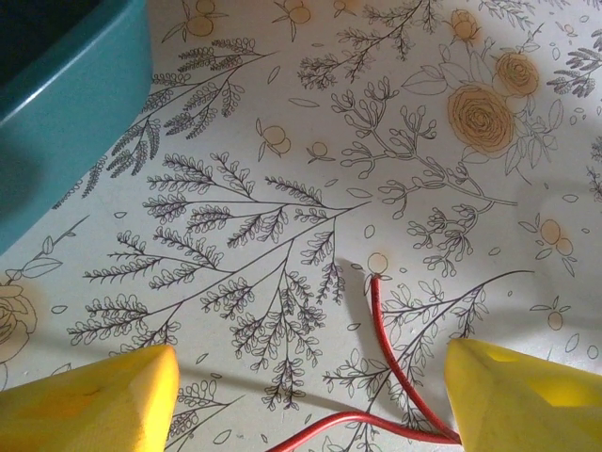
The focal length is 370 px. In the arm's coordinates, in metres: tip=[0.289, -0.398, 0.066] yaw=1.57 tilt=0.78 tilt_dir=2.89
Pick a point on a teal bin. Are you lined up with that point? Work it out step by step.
Teal bin: at (76, 94)
Where the gripper would land, going straight down: (281, 354)
Gap right in the image ≈ -0.060 m
Gap up in the image ≈ 0.063 m
Image right, in the arm's axes = (cos(yaw), sin(yaw)) = (cos(1.57), sin(1.57)) = (0.001, 1.000)
Image up, in the arm's axes = (-sin(yaw), cos(yaw)) = (-1.000, 0.001)
Move = gap right × image right + gap up × image up = -0.060 × (0.001, 1.000) + 0.063 × (-1.000, 0.001) = (-0.063, -0.060) m
Target = tip + move = (0.289, -0.398) + (-0.063, -0.060) = (0.226, -0.458) m
Length of the move = √((-0.063)² + (-0.060)²) = 0.087 m
Lined up (within 0.02 m)? 0.087 ≥ 0.02, so no
